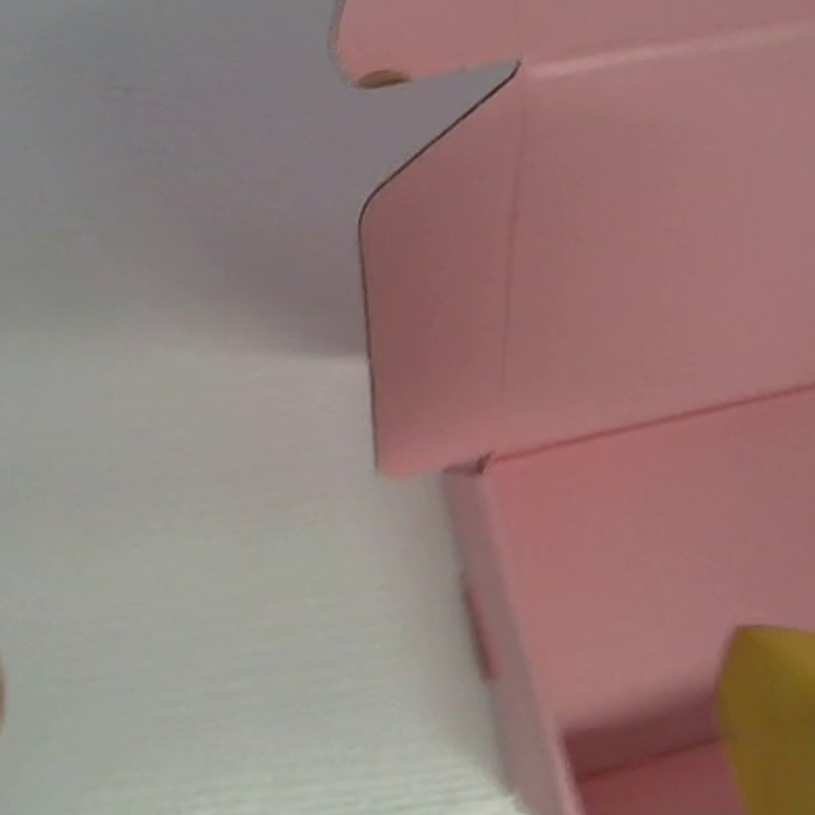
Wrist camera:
fingertips to the tray seen at [699, 570] (cm):
17.4
